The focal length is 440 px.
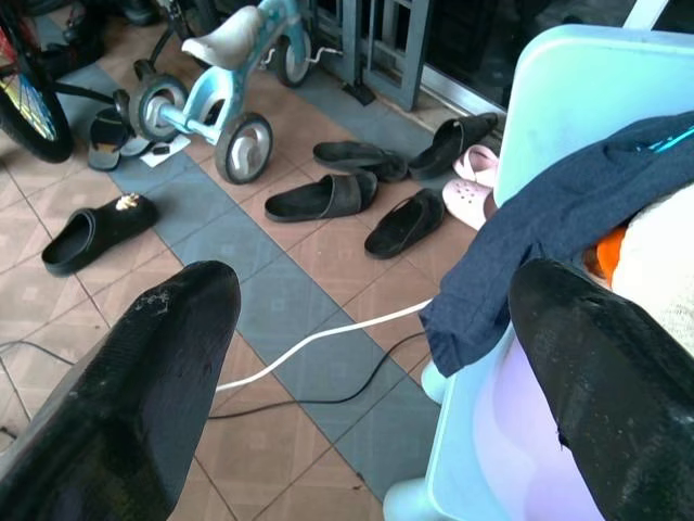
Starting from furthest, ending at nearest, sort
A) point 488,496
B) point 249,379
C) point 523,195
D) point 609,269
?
point 249,379 → point 488,496 → point 523,195 → point 609,269

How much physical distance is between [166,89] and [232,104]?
7.88 inches

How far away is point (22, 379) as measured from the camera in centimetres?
86.9

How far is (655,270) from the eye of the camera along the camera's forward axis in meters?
0.206

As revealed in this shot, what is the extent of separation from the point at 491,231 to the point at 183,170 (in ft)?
3.365

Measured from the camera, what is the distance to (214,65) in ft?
3.279

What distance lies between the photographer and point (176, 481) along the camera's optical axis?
0.071m

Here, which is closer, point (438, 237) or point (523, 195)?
point (523, 195)

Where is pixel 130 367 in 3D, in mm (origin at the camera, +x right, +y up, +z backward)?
(-30, -15, -60)

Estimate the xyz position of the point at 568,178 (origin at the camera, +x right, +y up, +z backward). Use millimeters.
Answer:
(139, 52, -282)

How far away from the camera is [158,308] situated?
0.071m

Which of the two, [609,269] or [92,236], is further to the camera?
[92,236]

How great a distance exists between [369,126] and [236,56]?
39.0 centimetres

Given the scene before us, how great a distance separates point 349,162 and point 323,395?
1.871 feet

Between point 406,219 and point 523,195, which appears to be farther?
point 406,219

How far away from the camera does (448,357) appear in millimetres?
336

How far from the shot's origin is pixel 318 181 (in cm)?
108.3

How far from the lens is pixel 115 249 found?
1034 millimetres

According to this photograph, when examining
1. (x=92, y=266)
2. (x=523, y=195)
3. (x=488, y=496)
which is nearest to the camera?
(x=523, y=195)

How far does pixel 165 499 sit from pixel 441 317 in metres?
0.270

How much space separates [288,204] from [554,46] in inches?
30.92

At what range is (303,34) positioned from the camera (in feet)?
3.945

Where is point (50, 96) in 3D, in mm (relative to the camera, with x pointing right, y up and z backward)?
(-740, 402, -1086)
